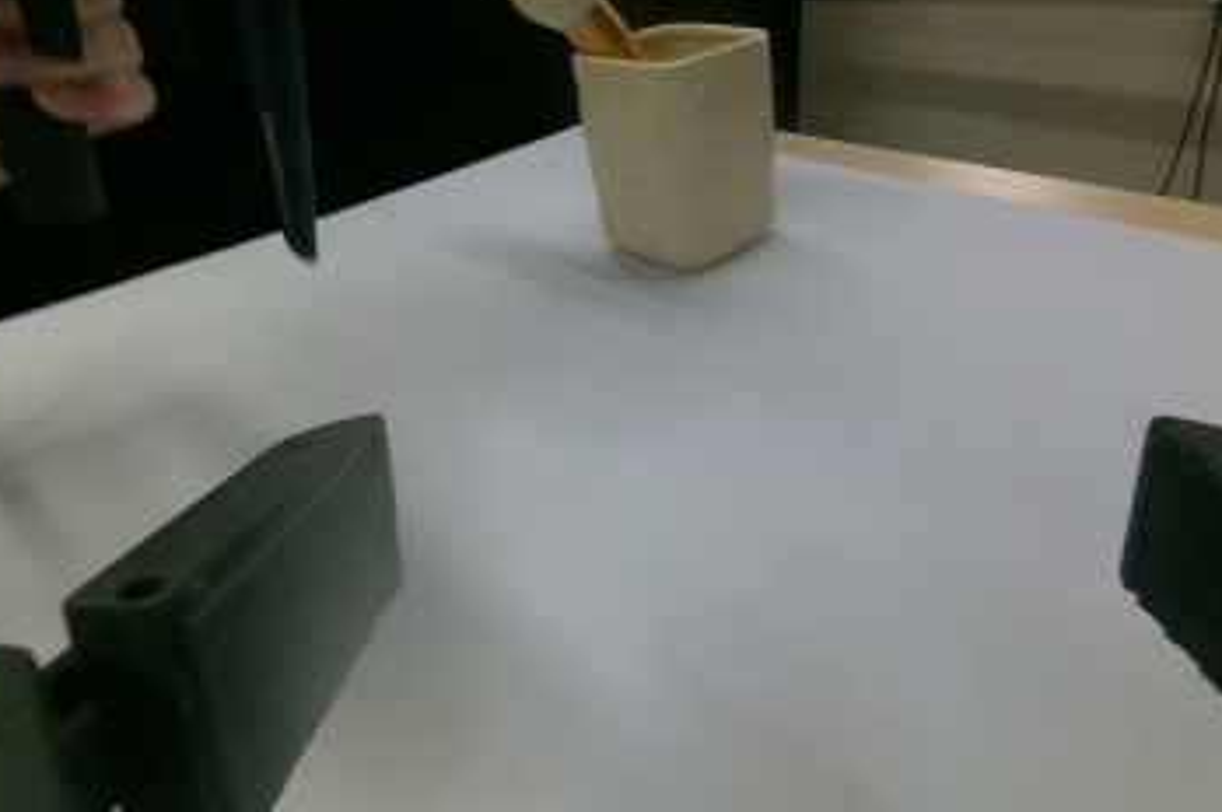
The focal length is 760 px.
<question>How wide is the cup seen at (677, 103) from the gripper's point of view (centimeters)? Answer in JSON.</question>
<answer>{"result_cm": 9.5}</answer>
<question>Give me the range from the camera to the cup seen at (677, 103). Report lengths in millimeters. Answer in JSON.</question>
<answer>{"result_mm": 353}</answer>
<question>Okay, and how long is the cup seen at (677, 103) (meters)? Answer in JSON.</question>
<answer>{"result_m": 0.137}</answer>
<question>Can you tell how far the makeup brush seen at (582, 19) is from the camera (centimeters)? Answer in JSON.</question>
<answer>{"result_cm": 36.8}</answer>
